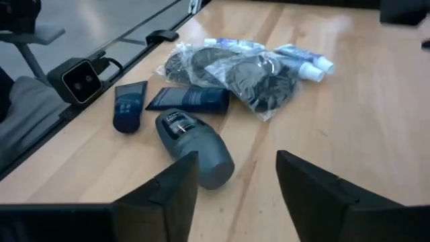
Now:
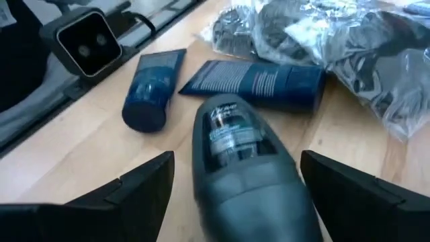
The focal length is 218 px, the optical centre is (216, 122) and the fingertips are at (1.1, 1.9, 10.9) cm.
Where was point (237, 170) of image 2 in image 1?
[187, 133]
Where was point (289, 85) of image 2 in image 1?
[207, 99]
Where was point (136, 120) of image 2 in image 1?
[122, 126]
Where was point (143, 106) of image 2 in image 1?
[126, 117]
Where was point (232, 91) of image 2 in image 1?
[178, 104]
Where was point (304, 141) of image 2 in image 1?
[219, 128]
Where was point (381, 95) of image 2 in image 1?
[254, 99]
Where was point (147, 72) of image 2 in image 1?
[124, 97]
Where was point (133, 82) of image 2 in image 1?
[115, 103]
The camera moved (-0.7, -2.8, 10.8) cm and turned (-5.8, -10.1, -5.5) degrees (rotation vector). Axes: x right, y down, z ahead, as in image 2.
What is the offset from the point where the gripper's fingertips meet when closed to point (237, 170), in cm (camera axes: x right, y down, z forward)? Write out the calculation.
In image 1: (187, 133)
Lens distortion: small
With the camera's turn undone = (187, 133) rotated by (5.8, 10.1, 5.5) degrees = (226, 110)
Disparity in y = 110 - 170 = -60 px
Pixels from centre = 110 - 122 = -12 px
Depth = (focal length * move down - pixels from centre * move ahead) / disparity = (218 * (-2.8) - (-12) * 10.8) / (-60) = (-610.4 - (-129.6)) / (-60) = -480.8 / (-60) = 8.0 cm
Right of the camera = (x - centre x) * depth / focal length = (237 - 216) * 8.0 / 218 = 0.8 cm
Down from the camera = (y - centre y) * depth / focal length = (170 - 122) * 8.0 / 218 = 1.8 cm
From the fingertips = (right, down, depth) - fingertips = (0.8, 1.8, 8.0) - (1.1, 1.9, 10.9) = (-0.3, -0.1, -2.9) cm
Between the fingers? maybe
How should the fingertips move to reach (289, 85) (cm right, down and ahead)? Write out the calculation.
In image 1: (207, 99)
Lens distortion: small
With the camera's turn undone = (207, 99) rotated by (5.8, 10.1, 5.5) degrees = (249, 77)
Disparity in x = 249 - 289 = -40 px
Pixels from centre = 249 - 216 = 33 px
Depth = (focal length * move right - pixels from centre * move ahead) / disparity = (218 * (-0.7) - 33 * 10.8) / (-40) = (-152.6 - 356.4) / (-40) = -509 / (-40) = 12.7 cm
Right of the camera = (x - centre x) * depth / focal length = (289 - 216) * 12.7 / 218 = 4.3 cm
Down from the camera = (y - centre y) * depth / focal length = (85 - 122) * 12.7 / 218 = -2.2 cm
From the fingertips = (right, down, depth) - fingertips = (4.3, -2.2, 12.7) - (1.1, 1.9, 10.9) = (3.2, -4.1, 1.8) cm
Between the fingers? no
